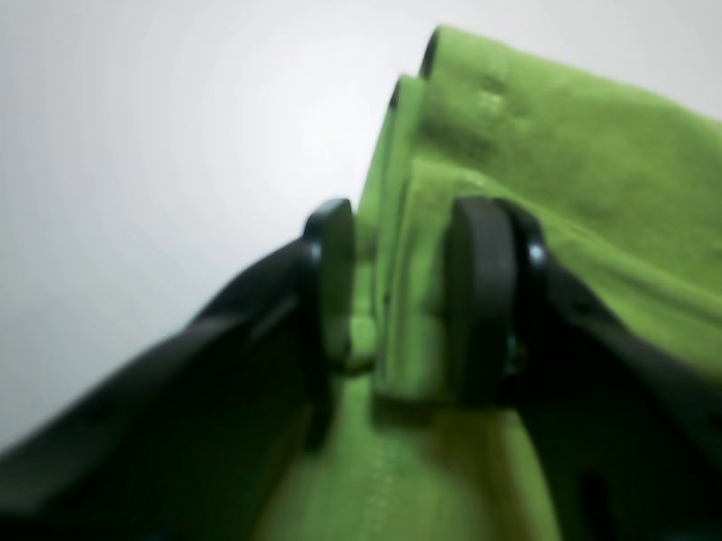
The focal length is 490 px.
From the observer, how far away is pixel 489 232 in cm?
8.6

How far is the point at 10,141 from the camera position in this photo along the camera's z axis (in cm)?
14.5

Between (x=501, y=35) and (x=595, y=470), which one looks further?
(x=501, y=35)

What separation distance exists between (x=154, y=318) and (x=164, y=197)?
3.4 centimetres

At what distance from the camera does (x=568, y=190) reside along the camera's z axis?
0.387 ft

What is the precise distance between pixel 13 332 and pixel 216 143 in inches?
2.76

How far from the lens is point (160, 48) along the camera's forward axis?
15.4cm

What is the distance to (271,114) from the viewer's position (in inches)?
5.84

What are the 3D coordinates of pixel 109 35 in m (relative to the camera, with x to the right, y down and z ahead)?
(-0.075, -0.071, 0.155)

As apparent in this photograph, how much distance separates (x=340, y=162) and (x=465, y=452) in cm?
8.5

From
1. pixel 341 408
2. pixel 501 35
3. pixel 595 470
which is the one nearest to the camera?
pixel 595 470

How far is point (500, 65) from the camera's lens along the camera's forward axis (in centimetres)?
11.5

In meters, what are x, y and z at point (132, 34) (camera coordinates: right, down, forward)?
(-0.069, -0.072, 0.155)

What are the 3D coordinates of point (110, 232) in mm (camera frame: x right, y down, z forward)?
(-66, -10, 138)

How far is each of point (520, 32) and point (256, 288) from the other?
5.24 inches

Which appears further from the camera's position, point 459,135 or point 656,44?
point 656,44

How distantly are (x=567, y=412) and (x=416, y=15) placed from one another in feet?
0.445

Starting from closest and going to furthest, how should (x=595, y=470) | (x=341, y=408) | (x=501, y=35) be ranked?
(x=595, y=470), (x=341, y=408), (x=501, y=35)

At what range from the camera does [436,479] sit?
0.109 metres

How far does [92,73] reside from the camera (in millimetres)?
151

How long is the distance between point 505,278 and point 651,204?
6.3 cm

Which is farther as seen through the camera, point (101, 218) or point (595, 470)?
point (101, 218)

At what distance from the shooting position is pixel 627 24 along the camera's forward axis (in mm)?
164
